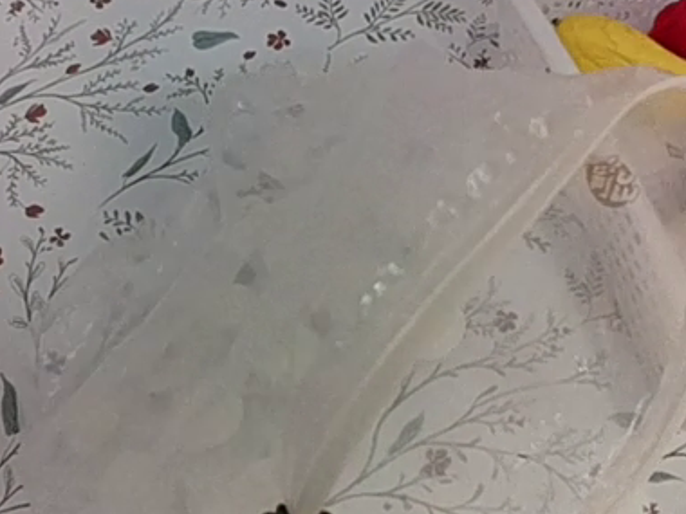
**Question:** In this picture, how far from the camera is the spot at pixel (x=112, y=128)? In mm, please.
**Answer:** 364 mm

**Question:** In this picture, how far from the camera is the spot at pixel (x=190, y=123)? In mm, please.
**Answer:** 370 mm

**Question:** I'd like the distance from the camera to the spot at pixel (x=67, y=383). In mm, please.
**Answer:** 302 mm

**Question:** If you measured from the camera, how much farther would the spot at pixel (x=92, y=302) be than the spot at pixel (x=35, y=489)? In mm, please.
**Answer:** 43 mm

